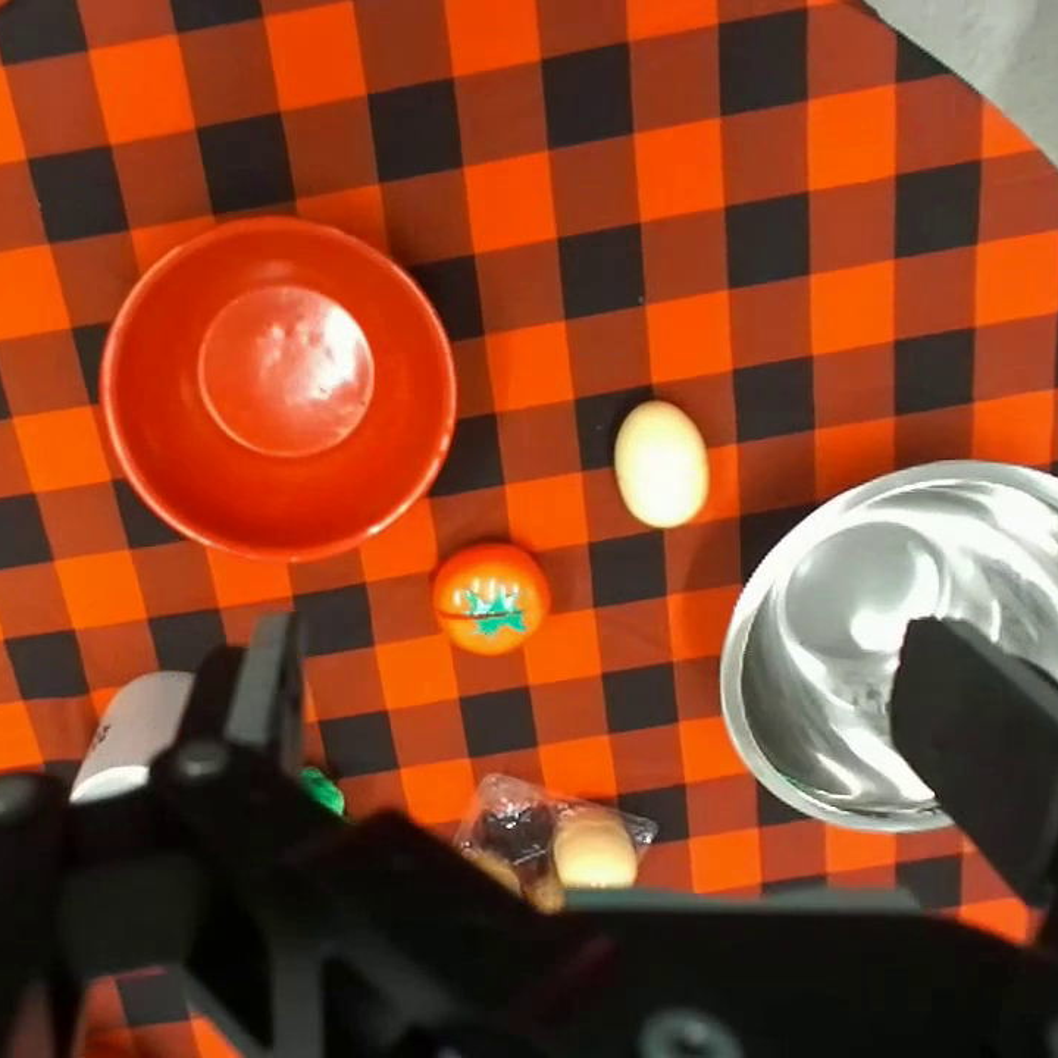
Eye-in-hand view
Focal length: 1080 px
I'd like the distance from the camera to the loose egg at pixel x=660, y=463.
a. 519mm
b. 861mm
a. 519mm
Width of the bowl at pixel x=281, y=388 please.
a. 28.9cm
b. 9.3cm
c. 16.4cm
c. 16.4cm
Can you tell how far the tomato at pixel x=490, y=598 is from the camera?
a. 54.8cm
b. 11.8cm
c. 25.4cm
a. 54.8cm
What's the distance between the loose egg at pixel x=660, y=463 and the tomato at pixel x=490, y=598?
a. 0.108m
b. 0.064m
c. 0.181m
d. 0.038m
a. 0.108m
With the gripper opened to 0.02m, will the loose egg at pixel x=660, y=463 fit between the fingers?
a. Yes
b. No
b. No
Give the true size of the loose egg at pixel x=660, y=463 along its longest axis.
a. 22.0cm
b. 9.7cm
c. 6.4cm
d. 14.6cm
c. 6.4cm
